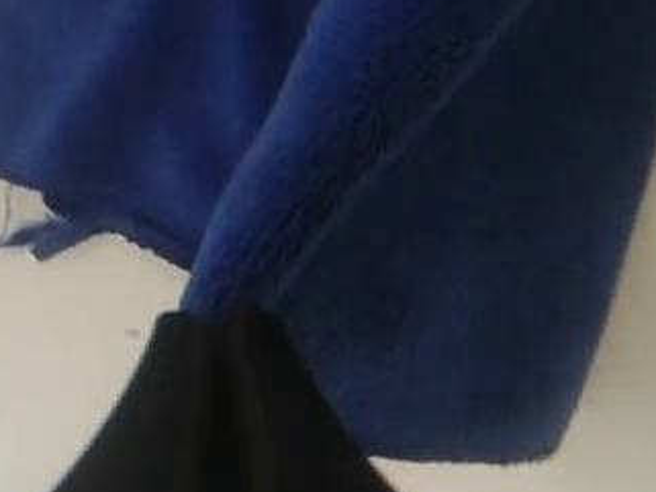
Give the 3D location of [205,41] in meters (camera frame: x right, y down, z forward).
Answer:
(-0.032, -0.054, 0.262)

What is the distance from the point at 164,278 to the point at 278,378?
0.638 feet

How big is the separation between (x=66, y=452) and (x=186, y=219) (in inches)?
3.37

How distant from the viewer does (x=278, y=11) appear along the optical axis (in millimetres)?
256

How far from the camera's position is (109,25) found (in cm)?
27.0

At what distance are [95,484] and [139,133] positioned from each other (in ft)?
0.660

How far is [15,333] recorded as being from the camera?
30.8 cm

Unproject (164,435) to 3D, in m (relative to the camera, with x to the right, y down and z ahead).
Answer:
(-0.014, 0.016, 0.089)

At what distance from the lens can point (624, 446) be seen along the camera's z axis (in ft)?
0.827

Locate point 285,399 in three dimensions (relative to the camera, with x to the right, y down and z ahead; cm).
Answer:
(-0.4, 1.4, 9.6)

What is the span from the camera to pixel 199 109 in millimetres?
265

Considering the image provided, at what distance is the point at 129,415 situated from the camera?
9.2 centimetres

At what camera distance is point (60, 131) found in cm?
27.7

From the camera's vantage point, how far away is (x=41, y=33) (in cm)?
28.5

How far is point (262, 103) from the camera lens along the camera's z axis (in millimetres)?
258

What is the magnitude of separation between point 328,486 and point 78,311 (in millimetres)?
229

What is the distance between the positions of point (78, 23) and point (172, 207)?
0.199ft
